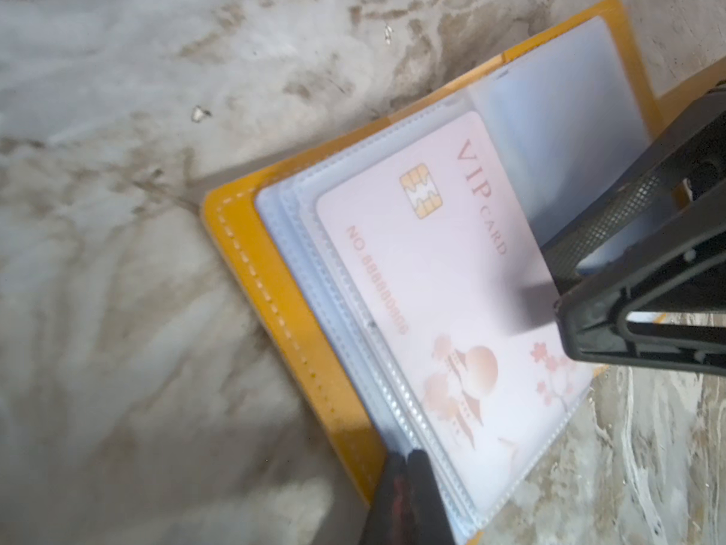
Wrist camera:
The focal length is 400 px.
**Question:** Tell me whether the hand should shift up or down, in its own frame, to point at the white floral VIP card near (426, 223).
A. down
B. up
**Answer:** B

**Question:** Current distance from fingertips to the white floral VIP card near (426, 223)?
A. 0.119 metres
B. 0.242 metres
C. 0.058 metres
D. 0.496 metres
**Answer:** C

